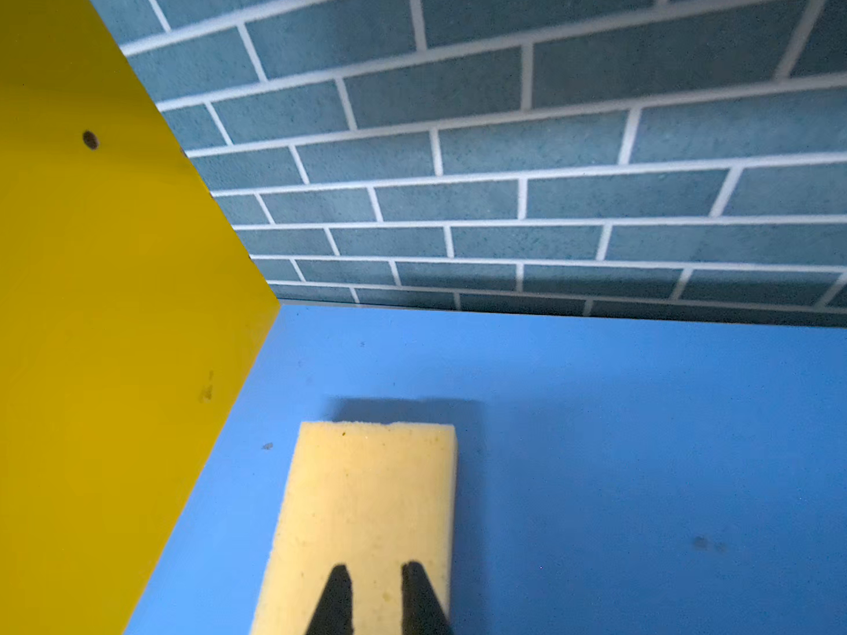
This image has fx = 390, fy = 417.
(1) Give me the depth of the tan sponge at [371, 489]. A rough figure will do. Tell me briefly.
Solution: Roughly 16 centimeters from the viewpoint.
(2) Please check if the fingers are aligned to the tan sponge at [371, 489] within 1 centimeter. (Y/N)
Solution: N
